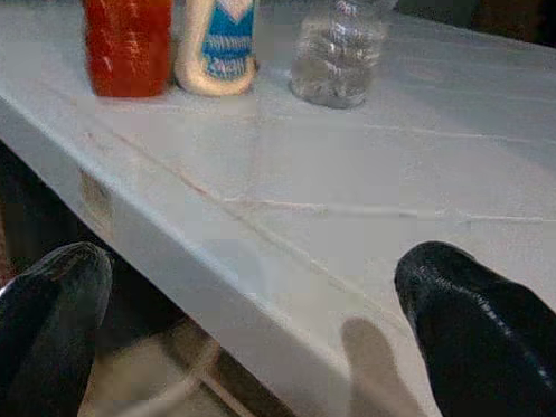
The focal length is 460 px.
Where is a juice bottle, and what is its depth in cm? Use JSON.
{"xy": [126, 3], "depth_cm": 27.1}
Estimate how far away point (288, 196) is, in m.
0.231
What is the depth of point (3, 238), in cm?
67.5
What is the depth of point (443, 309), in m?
0.083
